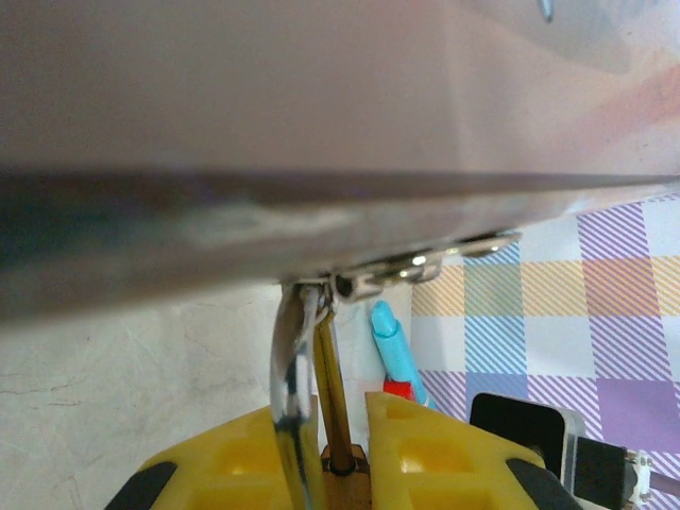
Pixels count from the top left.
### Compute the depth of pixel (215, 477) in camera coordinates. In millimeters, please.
I'd say 59 millimeters.

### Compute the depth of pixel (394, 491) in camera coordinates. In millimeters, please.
I'd say 56 millimeters.

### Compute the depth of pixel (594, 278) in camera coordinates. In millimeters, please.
I'd say 623 millimeters.

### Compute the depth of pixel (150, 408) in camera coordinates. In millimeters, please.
I'd say 170 millimeters.

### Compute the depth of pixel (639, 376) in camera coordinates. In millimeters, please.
I'd say 561 millimeters.

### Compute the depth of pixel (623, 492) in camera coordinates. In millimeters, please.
I'd say 159 millimeters.

